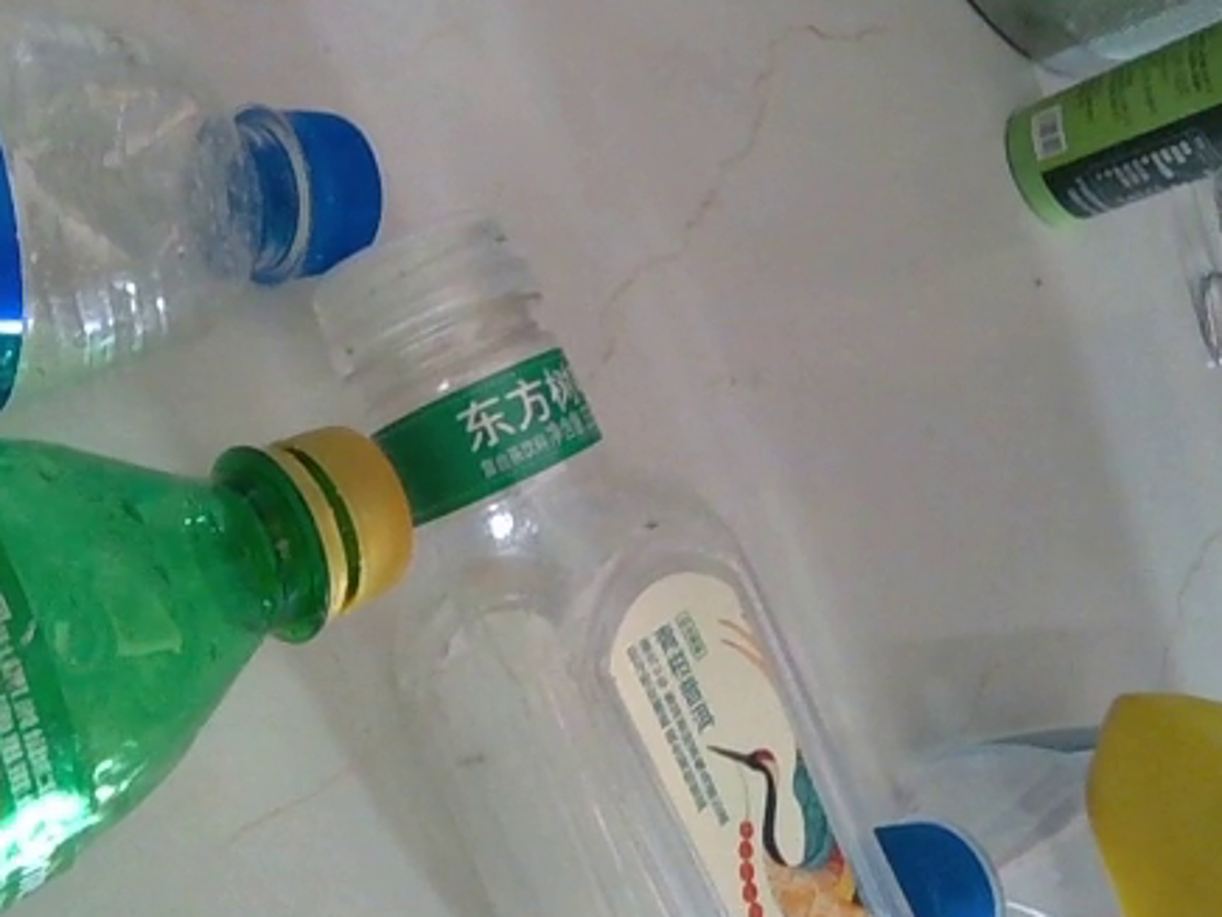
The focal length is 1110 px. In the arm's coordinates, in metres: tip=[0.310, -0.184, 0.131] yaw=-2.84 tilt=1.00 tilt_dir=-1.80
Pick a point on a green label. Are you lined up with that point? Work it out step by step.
Green label: pixel (511, 424)
Spot straight below the gripper: (214, 760)
Gap right in the picture ≈ 0.047 m
Gap up in the picture ≈ 0.053 m
Picture right, in the arm's axes = (cos(yaw), sin(yaw)) = (cos(-2.84), sin(-2.84)) = (-0.955, -0.297)
Picture up, in the arm's axes = (-sin(yaw), cos(yaw)) = (0.297, -0.955)
Move = gap right × picture right + gap up × picture up = 0.047 × (-0.955, -0.297) + 0.053 × (0.297, -0.955) = (-0.029, -0.065) m
Target = tip + move = (0.310, -0.184) + (-0.029, -0.065) = (0.281, -0.249) m
Distance to move = √((-0.029)² + (-0.065)²) = 0.071 m
Lined up (within 0.02 m)? 0.071 ≥ 0.02, so no
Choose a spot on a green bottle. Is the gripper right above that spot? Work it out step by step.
Green bottle: pixel (82, 598)
Spot straight below the gripper: (214, 760)
Gap right in the picture ≈ -0.023 m
Gap up in the picture ≈ 0.018 m
Picture right, in the arm's axes = (cos(yaw), sin(yaw)) = (cos(-2.84), sin(-2.84)) = (-0.955, -0.297)
Picture up, in the arm's axes = (-sin(yaw), cos(yaw)) = (0.297, -0.955)
Move = gap right × picture right + gap up × picture up = -0.023 × (-0.955, -0.297) + 0.018 × (0.297, -0.955) = (0.027, -0.010) m
Target = tip + move = (0.310, -0.184) + (0.027, -0.010) = (0.337, -0.194) m
Distance to move = √(0.027² + (-0.010)²) = 0.029 m
Lined up (within 0.02 m)? 0.029 ≥ 0.02, so no
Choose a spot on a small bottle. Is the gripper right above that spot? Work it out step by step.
Small bottle: pixel (679, 865)
Spot straight below the gripper: (214, 760)
Gap right in the picture ≈ 0.076 m
Gap up in the picture ≈ -0.016 m
Picture right, in the arm's axes = (cos(yaw), sin(yaw)) = (cos(-2.84), sin(-2.84)) = (-0.955, -0.297)
Picture up, in the arm's axes = (-sin(yaw), cos(yaw)) = (0.297, -0.955)
Move = gap right × picture right + gap up × picture up = 0.076 × (-0.955, -0.297) + (-0.016) × (0.297, -0.955) = (-0.077, -0.007) m
Target = tip + move = (0.310, -0.184) + (-0.077, -0.007) = (0.233, -0.191) m
Distance to move = √((-0.077)² + (-0.007)²) = 0.077 m
Lined up (within 0.02 m)? 0.077 ≥ 0.02, so no
